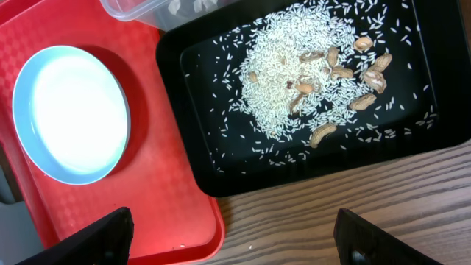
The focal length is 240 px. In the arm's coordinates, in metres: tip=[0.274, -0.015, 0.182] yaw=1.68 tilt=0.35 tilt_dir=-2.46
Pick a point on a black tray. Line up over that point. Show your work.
Black tray: at (437, 54)
Going straight down, the gripper lands at: (265, 141)
Offset right in the image ≈ 0.159 m
Offset up in the image ≈ 0.091 m
Image right, in the arm's axes = (cos(yaw), sin(yaw)) = (cos(1.68), sin(1.68)) = (-0.109, 0.994)
Image up, in the arm's axes = (-sin(yaw), cos(yaw)) = (-0.994, -0.109)
Move = offset right × image right + offset up × image up = 0.159 × (-0.109, 0.994) + 0.091 × (-0.994, -0.109) = (-0.108, 0.148) m
Goal = tip + move = (0.274, -0.015) + (-0.108, 0.148) = (0.166, 0.133) m
Distance to move = √((-0.108)² + 0.148²) = 0.183 m
Lined up already (within 0.02 m)? 0.183 ≥ 0.02, so no
